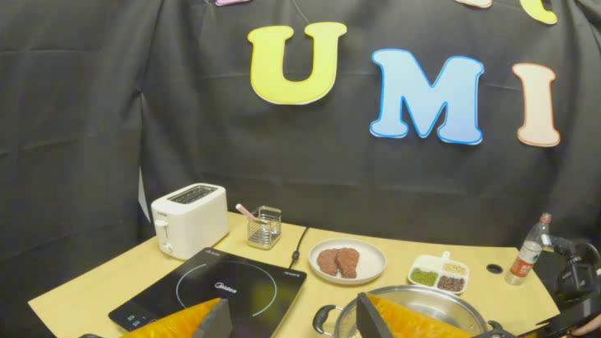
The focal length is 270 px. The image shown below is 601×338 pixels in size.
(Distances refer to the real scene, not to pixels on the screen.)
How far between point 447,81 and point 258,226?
0.81 meters

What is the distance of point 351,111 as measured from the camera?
33.24 inches

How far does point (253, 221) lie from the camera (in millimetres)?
761

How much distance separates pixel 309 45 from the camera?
82.6 cm

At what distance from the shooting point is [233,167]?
0.99 m

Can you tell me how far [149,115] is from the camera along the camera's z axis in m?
1.04

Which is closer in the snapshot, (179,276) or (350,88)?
(179,276)

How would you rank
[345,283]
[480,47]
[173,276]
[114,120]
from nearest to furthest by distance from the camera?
[173,276] < [345,283] < [480,47] < [114,120]

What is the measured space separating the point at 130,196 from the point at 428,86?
1.30m

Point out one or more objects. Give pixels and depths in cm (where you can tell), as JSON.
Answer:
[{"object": "small wire basket", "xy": [264, 227]}, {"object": "induction cooktop", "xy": [241, 278], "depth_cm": 53.6}, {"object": "white toaster", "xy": [190, 219], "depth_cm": 64.4}, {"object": "pot", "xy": [452, 311], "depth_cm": 41.3}]

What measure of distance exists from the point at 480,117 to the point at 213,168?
101.9 cm

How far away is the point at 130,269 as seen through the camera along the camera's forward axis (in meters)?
0.56

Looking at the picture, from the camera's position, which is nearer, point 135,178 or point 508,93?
point 508,93

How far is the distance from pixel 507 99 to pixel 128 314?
4.070ft

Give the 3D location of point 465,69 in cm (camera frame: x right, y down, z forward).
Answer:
(55.7, -37.9, 70.6)

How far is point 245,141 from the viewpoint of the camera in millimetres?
958

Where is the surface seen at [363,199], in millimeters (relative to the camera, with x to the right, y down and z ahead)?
(221, 121, 898)

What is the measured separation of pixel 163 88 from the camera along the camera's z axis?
1.00m
